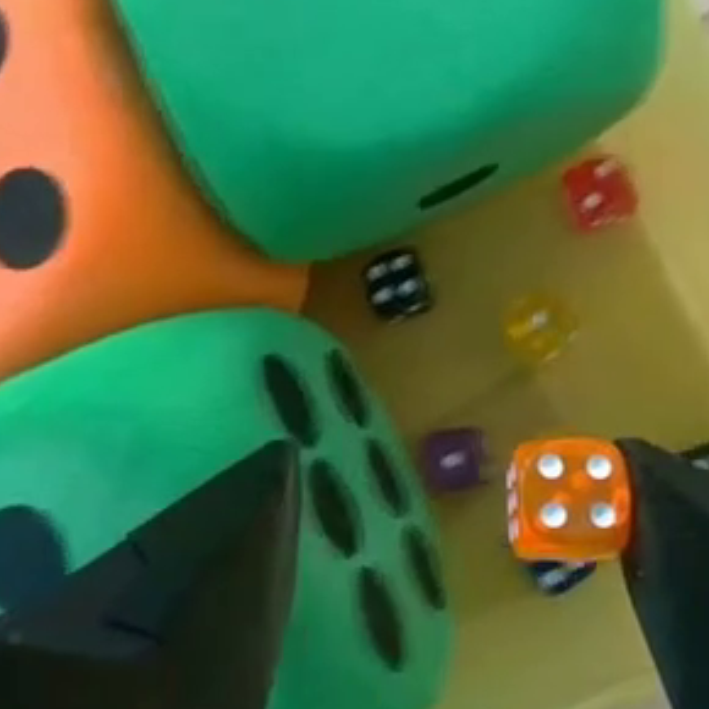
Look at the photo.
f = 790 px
Under the convention that brightness falls off with distance from the lens in a depth image, which object shows up more brightly, the small orange die at (568, 482) or the small black die at (394, 275)?
The small orange die.
For a loop over y counting down from height-1 in top-left-origin pixel coordinates, which is reached first, the small orange die at (568, 482) or the small black die at (394, 275)?
The small orange die.
Reading the picture like a line of English text, which of the small black die at (394, 275) or the small orange die at (568, 482) would you reach first?
The small black die.
With focus locked on the small red die at (602, 191), does the small orange die at (568, 482) sit behind the focus or in front of the focus?
In front of the focus.
A hand sweeping in sideways from the right side of the frame would come level with which one first, the small black die at (394, 275) or the small orange die at (568, 482)?
The small orange die.
